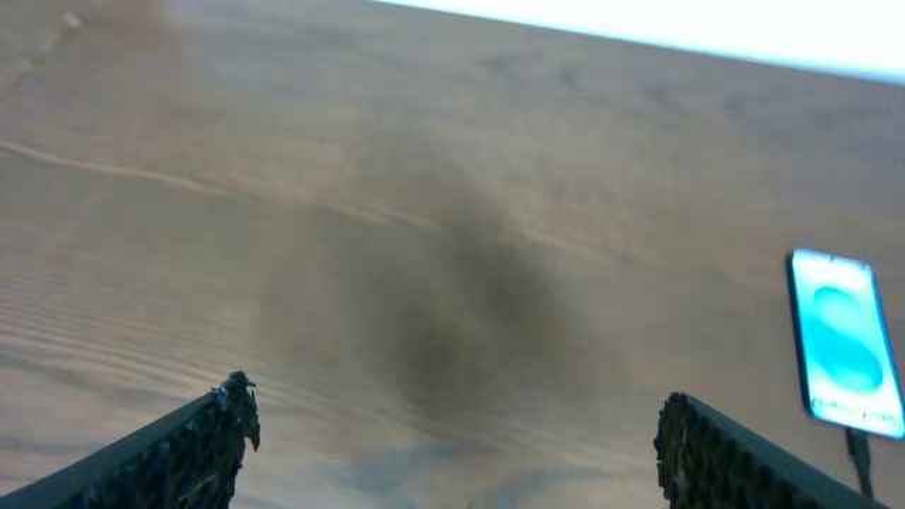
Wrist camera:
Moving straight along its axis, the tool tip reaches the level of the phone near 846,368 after 23 cm.
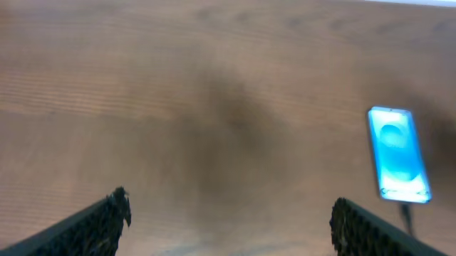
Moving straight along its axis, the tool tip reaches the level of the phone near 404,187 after 21 cm.
